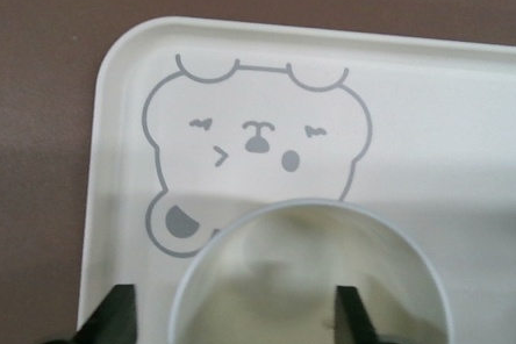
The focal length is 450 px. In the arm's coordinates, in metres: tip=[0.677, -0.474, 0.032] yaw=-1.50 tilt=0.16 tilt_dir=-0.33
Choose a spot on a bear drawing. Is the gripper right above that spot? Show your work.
Bear drawing: pixel (253, 145)
Spot straight below the gripper: (234, 303)
Offset right in the picture: about 0.010 m
Offset up in the picture: about 0.065 m
Picture right, in the arm's axes = (cos(yaw), sin(yaw)) = (cos(-1.50), sin(-1.50)) = (0.071, -0.997)
Picture up, in the arm's axes = (-sin(yaw), cos(yaw)) = (0.997, 0.071)
Move = offset right * picture right + offset up * picture up = 0.010 * (0.071, -0.997) + 0.065 * (0.997, 0.071) = (0.066, -0.005) m
Target = tip + move = (0.677, -0.474) + (0.066, -0.005) = (0.743, -0.479) m
Distance to move = sqrt(0.066^2 + (-0.005)^2) = 0.066 m
Lined up (within 0.02 m)? 0.066 >= 0.02, so no
